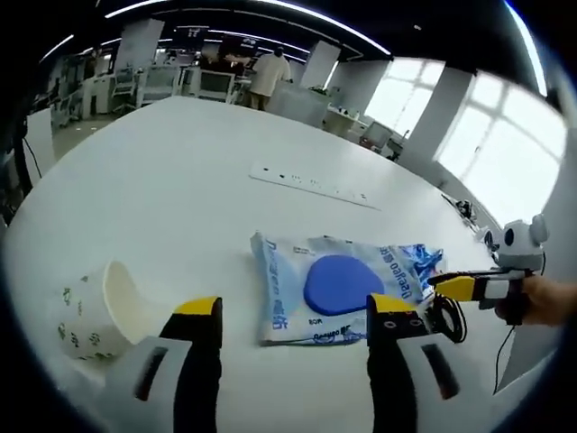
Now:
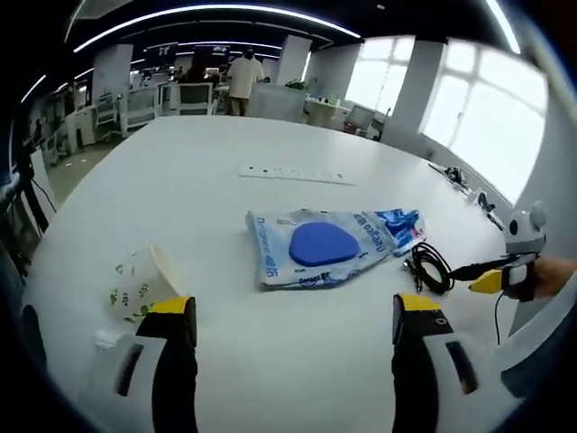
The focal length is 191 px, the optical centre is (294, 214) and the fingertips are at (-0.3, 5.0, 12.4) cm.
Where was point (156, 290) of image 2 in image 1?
[110, 342]
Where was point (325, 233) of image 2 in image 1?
[348, 270]
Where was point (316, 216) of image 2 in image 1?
[340, 246]
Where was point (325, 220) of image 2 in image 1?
[349, 253]
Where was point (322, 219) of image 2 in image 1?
[346, 252]
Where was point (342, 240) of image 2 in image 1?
[366, 281]
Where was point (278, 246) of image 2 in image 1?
[290, 286]
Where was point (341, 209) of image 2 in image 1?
[365, 240]
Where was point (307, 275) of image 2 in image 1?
[324, 329]
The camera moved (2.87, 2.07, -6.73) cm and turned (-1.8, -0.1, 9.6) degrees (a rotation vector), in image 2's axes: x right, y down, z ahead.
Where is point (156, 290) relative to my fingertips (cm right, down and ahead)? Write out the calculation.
Match in image 1: (110, 342)
Lens distortion: too large to triangulate
Estimated depth: about 11.7 cm
Right of the camera: about -11.4 cm
Down from the camera: about 6.2 cm
Offset = (right, down, depth) - fingertips = (-11.4, 6.2, 11.7) - (-0.3, 5.0, 12.4) = (-11.1, 1.2, -0.7) cm
Between the fingers? no
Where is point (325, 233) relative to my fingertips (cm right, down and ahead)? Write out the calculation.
Match in image 1: (348, 270)
Lens distortion: too large to triangulate
Estimated depth: about 28.1 cm
Right of the camera = (x - centre x) * depth / focal length = (325 - 294) * 28.1 / 191 = 4.6 cm
Down from the camera = (y - centre y) * depth / focal length = (233 - 214) * 28.1 / 191 = 2.8 cm
Offset = (right, down, depth) - fingertips = (4.6, 2.8, 28.1) - (-0.3, 5.0, 12.4) = (4.9, -2.2, 15.7) cm
Between the fingers? no
